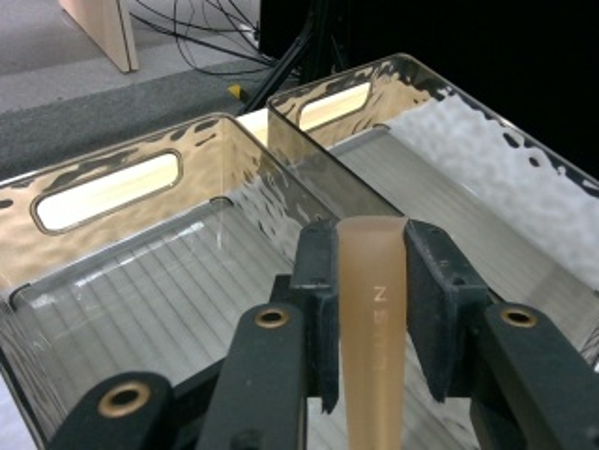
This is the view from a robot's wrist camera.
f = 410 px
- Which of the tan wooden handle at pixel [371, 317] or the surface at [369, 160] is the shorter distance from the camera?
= tan wooden handle at pixel [371, 317]
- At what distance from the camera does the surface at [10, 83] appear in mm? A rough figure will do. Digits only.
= 1464
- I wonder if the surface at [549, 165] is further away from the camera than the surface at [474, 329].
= Yep.
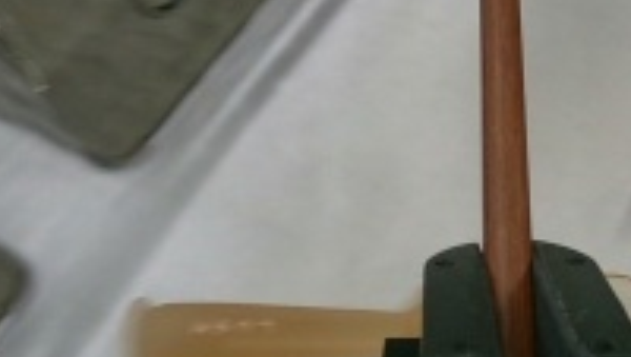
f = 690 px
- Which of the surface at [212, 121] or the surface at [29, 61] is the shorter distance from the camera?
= surface at [29, 61]
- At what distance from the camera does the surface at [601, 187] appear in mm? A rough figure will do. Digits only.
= 186
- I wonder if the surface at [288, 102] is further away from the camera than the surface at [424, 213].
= Yep.
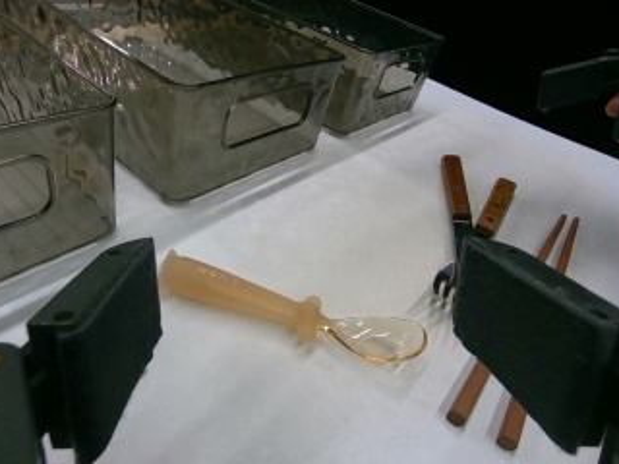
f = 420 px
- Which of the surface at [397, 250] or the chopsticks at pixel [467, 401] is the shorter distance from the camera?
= chopsticks at pixel [467, 401]
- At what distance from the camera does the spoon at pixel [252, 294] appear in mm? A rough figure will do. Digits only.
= 198
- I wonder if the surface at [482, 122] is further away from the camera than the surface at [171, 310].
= Yep.
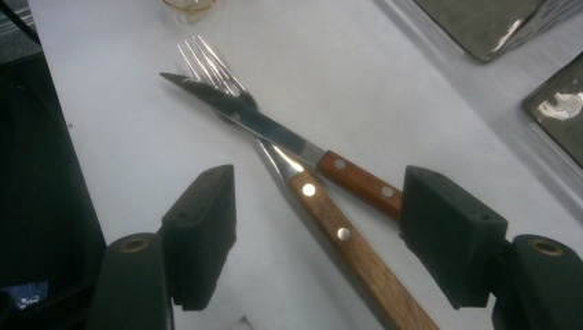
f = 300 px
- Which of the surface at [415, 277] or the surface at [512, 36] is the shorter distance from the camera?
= surface at [415, 277]
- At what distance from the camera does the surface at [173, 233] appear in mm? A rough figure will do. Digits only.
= 67
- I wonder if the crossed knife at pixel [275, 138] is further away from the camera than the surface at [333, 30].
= Nope.
